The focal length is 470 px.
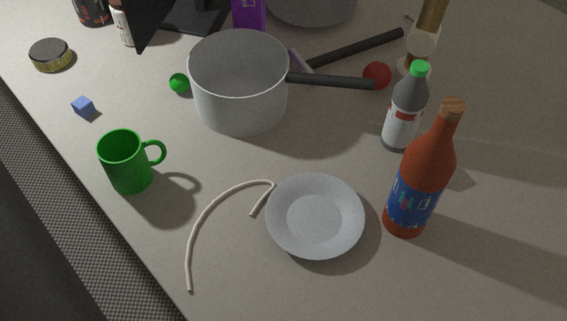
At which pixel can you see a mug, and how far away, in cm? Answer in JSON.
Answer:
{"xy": [131, 169], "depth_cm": 81.3}

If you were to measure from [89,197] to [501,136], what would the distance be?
1.26 meters

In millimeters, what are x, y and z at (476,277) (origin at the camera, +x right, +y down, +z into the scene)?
(319, 194, 780)

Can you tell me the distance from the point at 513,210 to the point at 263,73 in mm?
581

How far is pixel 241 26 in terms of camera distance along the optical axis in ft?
3.33

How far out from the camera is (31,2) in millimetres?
1208

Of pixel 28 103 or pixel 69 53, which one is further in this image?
pixel 69 53

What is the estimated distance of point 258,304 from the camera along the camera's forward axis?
749 millimetres

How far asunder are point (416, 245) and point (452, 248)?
0.06m

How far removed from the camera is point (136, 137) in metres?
0.83

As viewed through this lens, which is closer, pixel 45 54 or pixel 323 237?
pixel 323 237

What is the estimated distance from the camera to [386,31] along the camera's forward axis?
1.12 metres

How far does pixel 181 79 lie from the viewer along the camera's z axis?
99.2 centimetres

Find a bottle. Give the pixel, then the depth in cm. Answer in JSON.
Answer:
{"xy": [424, 174], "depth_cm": 67.0}

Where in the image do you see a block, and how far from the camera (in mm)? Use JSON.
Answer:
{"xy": [83, 107], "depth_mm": 955}

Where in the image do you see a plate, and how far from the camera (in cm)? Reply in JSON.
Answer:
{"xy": [315, 216], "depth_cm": 84.1}

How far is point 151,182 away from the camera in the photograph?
88.4 centimetres

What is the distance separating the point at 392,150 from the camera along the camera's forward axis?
36.59 inches

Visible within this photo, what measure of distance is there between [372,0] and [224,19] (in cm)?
39.0

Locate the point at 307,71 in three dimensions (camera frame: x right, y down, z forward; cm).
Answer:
(5.3, -19.5, 103.1)

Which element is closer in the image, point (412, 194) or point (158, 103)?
point (412, 194)
